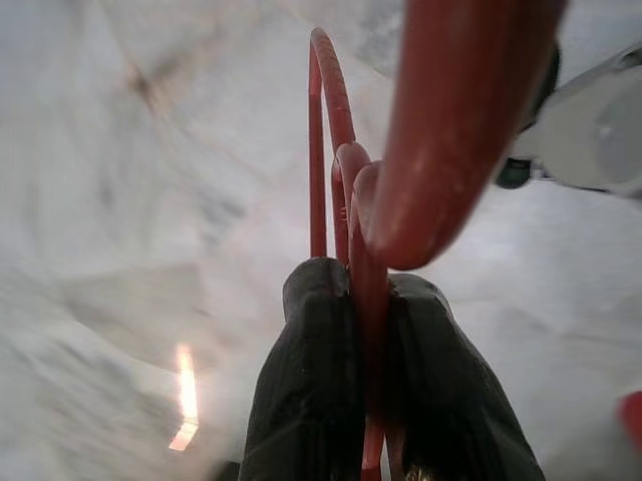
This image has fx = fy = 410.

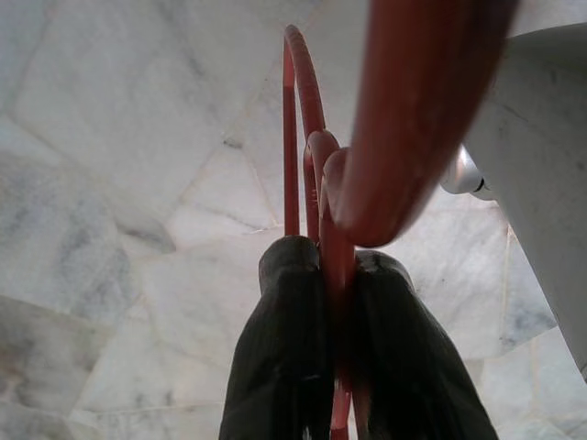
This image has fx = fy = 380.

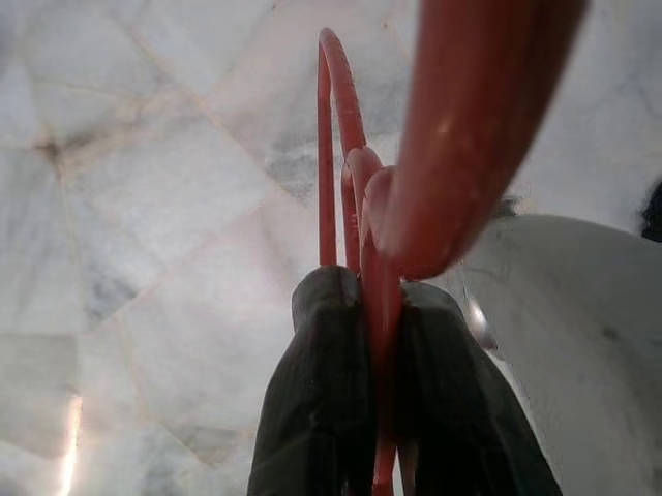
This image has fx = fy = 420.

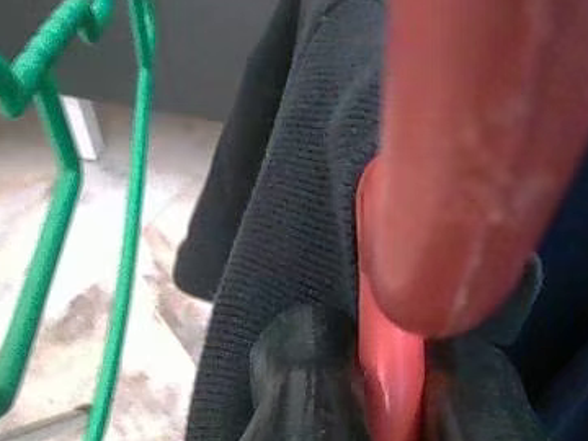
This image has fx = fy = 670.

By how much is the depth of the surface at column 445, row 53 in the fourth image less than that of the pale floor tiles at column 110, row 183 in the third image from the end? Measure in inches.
24.2 inches
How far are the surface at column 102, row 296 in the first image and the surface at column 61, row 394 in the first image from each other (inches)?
16.0 inches
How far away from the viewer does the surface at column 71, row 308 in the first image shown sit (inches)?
37.6 inches
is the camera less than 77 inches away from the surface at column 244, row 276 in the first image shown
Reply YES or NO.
YES
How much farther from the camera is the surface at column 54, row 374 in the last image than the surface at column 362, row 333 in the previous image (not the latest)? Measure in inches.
34.6 inches
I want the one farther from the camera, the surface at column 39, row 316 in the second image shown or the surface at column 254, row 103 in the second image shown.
The surface at column 39, row 316 in the second image shown
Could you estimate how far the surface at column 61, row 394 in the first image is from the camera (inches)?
43.2 inches
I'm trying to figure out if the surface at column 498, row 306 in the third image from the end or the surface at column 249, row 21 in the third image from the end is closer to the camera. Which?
The surface at column 249, row 21 in the third image from the end
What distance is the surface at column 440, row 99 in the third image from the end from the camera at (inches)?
2.6 inches
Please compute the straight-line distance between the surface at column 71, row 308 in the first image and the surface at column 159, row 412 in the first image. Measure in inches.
13.1 inches
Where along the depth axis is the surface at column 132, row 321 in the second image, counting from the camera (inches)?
31.8 inches
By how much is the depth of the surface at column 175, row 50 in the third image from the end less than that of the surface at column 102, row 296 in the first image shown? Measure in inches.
13.4 inches
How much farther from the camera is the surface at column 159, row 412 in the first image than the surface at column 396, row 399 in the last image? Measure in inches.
36.8 inches
